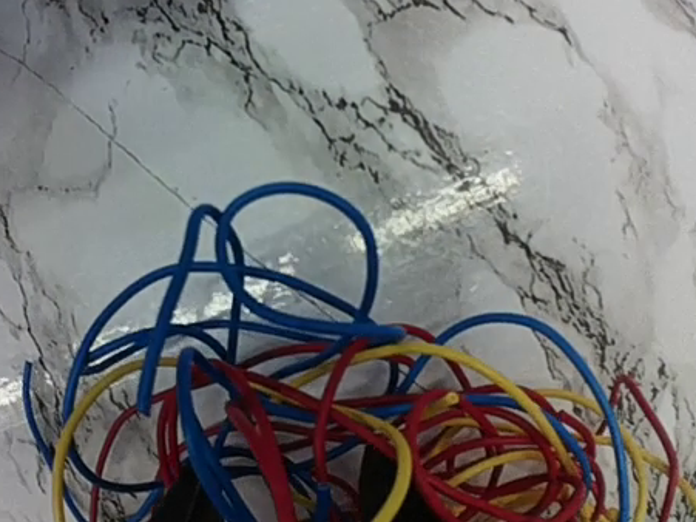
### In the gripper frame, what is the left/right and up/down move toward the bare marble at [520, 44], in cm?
Right by 5.9 centimeters, up by 7.1 centimeters.

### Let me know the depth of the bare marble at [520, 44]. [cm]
12.3 centimeters.

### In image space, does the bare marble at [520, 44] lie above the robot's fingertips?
Yes.

